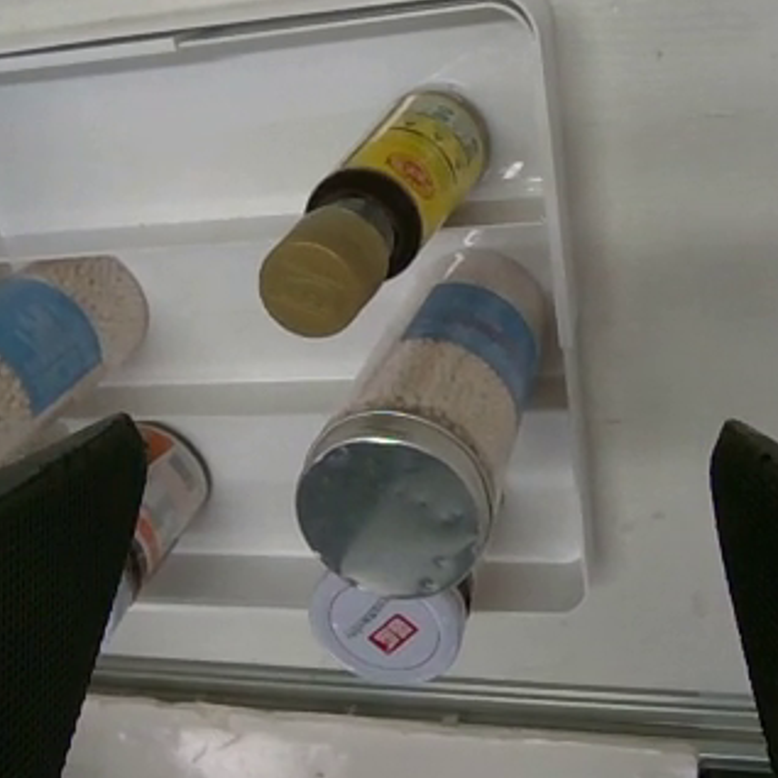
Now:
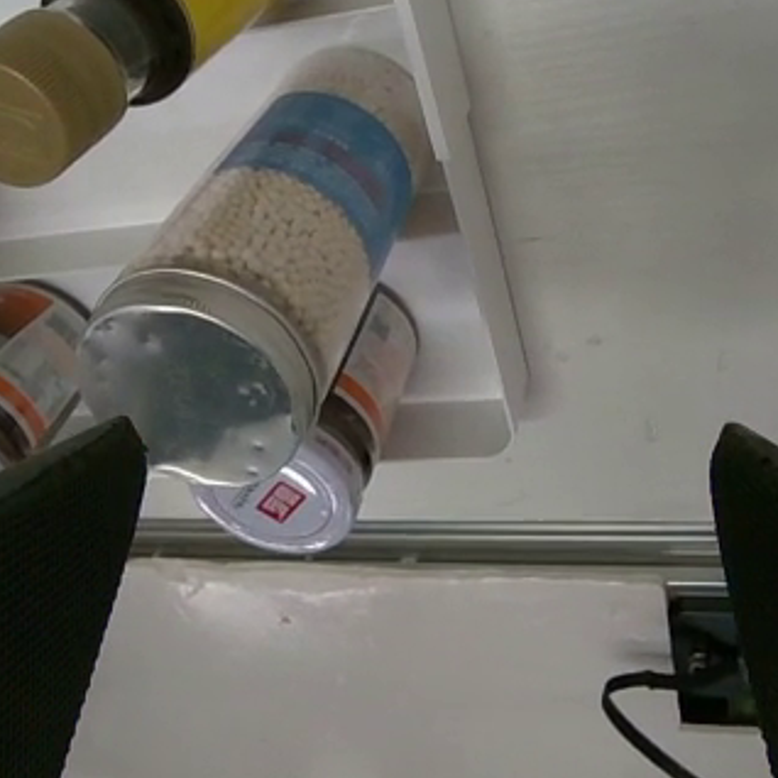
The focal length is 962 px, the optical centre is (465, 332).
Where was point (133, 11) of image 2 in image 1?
[390, 214]
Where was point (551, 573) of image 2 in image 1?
[591, 739]
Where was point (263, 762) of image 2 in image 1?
out of view
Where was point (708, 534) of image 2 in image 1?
[742, 707]
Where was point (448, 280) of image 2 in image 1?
[543, 452]
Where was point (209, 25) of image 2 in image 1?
[428, 228]
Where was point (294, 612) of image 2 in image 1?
[330, 767]
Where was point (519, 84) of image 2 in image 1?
[621, 292]
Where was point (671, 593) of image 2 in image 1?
[701, 765]
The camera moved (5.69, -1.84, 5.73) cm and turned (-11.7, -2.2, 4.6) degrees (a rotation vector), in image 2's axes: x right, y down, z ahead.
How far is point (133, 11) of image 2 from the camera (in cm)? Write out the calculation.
Same point in image 1: (390, 214)
Lens distortion: small
With the camera's turn undone = (390, 214) rotated by (11.7, 2.2, -4.6) degrees = (407, 13)
Parallax in x = 407 - 133 = 274 px
Pixels from centre = 407 - 465 = -58 px
Depth = (focal length · move right - pixels from centre · move ahead) / parallax = (962 · 5.69 - (-58) · 5.73) / 274 = (5473.78 - (-332.34)) / 274 = 5806.12 / 274 = 21.2 cm
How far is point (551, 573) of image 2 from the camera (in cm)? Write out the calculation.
Same point in image 1: (591, 739)
Lens distortion: small
With the camera's turn undone = (591, 739) rotated by (11.7, 2.2, -4.6) degrees = (643, 513)
Parallax in x = 643 - 551 = 92 px
Pixels from centre = 643 - 465 = 178 px
Depth = (focal length · move right - pixels from centre · move ahead) / parallax = (962 · 5.69 - 178 · 5.73) / 92 = (5473.78 - 1019.94) / 92 = 4453.84 / 92 = 48.4 cm
